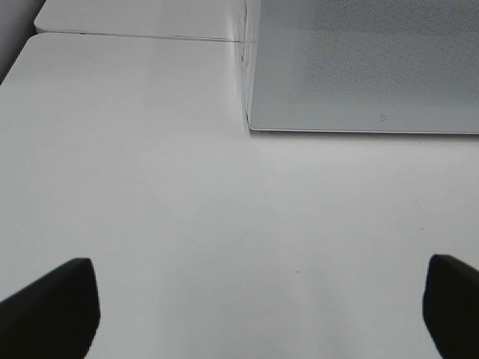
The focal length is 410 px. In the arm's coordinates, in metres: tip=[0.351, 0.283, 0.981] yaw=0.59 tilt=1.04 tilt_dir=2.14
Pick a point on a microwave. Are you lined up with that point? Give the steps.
Microwave: at (388, 66)
Spot straight below the gripper: below the picture
Error right in the picture: about 0.157 m
Error up in the picture: about 0.346 m
Picture right, in the arm's axes = (cos(yaw), sin(yaw)) = (cos(0.59), sin(0.59)) = (0.831, 0.556)
Picture up, in the arm's axes = (-sin(yaw), cos(yaw)) = (-0.556, 0.831)
Move = error right * picture right + error up * picture up = 0.157 * (0.831, 0.556) + 0.346 * (-0.556, 0.831) = (-0.062, 0.375) m
Target = tip + move = (0.351, 0.283) + (-0.062, 0.375) = (0.289, 0.658) m
Distance to move = sqrt((-0.062)^2 + 0.375^2) = 0.380 m
Lined up (within 0.02 m)? 0.380 >= 0.02, so no
